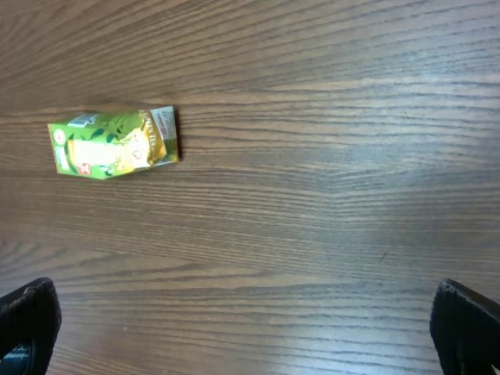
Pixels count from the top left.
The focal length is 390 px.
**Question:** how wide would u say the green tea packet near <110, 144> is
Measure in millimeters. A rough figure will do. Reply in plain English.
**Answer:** Around 63mm across.

